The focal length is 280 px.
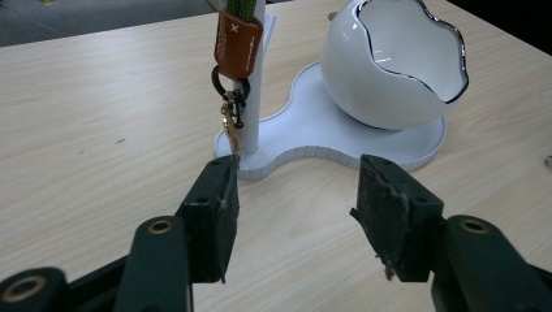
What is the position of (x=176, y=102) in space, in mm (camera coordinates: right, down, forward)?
(-104, -57, 295)

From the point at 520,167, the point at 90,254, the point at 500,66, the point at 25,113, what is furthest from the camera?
the point at 500,66

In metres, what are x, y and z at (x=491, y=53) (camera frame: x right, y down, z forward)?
(0.338, -0.161, 0.440)

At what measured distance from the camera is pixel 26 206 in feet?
0.683

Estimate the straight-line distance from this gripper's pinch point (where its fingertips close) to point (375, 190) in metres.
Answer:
0.032

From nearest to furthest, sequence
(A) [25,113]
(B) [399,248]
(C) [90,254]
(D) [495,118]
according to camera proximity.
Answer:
(B) [399,248] → (C) [90,254] → (A) [25,113] → (D) [495,118]

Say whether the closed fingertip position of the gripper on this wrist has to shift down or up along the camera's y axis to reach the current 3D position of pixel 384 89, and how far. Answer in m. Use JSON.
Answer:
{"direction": "up", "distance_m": 0.059}

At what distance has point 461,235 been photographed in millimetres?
63

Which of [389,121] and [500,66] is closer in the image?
[389,121]

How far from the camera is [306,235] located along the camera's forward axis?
0.710 feet

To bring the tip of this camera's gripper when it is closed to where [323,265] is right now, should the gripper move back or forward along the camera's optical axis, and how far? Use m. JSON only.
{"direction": "forward", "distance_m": 0.090}

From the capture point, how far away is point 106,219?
0.684 ft

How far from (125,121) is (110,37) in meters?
0.164

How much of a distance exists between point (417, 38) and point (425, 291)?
240 millimetres

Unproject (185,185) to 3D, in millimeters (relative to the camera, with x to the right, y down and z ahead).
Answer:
(-75, 24, 233)

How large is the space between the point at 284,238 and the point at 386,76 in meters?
0.144

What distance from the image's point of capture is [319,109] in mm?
292

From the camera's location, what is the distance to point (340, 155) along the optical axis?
25.9 cm

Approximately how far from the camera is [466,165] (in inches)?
11.10

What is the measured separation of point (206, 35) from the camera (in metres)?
0.384

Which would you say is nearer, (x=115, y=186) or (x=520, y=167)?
(x=115, y=186)

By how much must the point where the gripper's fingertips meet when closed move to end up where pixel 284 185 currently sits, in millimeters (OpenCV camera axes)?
(-2, 18, 130)

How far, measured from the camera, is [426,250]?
0.242 ft

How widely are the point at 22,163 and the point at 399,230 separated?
0.940 ft

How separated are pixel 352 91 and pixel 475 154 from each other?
165mm

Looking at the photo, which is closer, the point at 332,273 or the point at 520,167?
the point at 332,273

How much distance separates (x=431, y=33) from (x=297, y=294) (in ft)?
0.900
